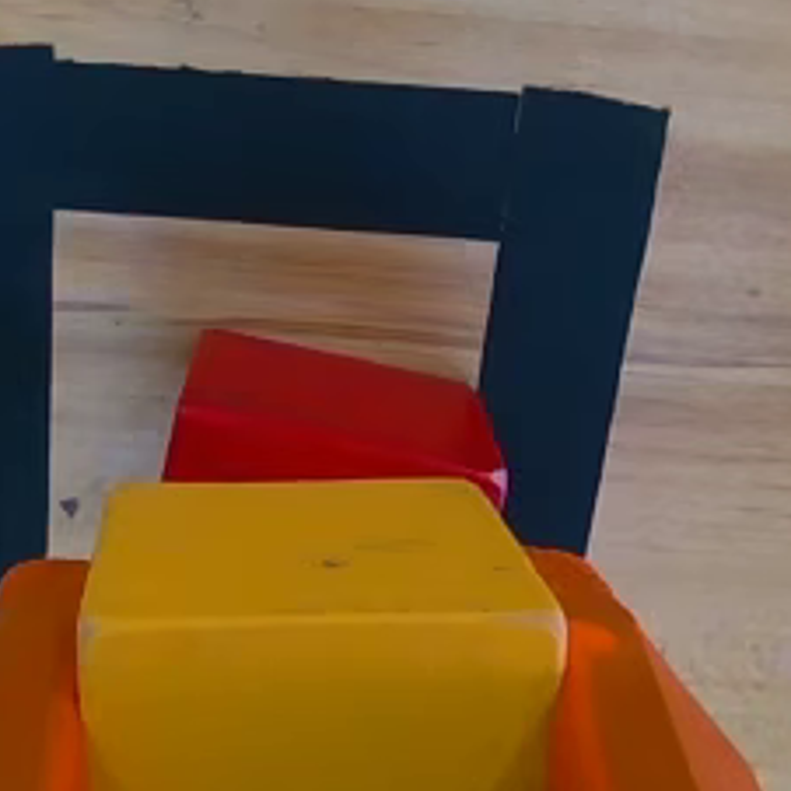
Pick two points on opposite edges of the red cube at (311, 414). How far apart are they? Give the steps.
Real span ≈ 4.2 cm
Opposite edges: (181, 404), (491, 430)
Span in the image = √((491 - 181)² + (430 - 404)²) = 311 px
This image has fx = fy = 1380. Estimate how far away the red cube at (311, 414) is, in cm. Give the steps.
Depth = focal length × real span / span in the image = 1380 × 4.2 / 311 = 18.6 cm
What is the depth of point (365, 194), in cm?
18.9
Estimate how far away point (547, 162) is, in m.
0.19
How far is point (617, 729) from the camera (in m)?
0.11
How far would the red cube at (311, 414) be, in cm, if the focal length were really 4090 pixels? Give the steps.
Depth = focal length × real span / span in the image = 4090 × 4.2 / 311 = 55.2 cm
